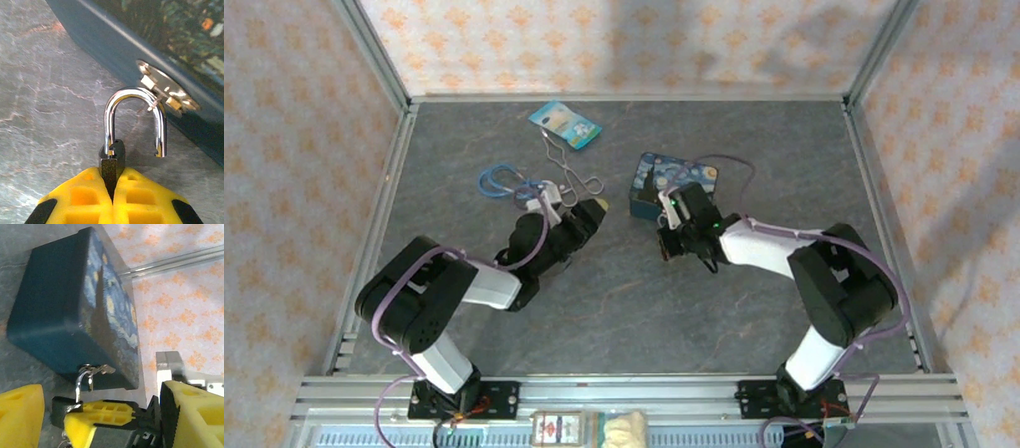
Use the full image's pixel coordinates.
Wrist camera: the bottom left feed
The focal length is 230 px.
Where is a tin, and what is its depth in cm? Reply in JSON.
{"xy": [53, 294], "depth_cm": 19.8}
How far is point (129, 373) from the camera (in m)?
0.26
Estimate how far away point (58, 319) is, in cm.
17.8
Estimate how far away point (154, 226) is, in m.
0.65
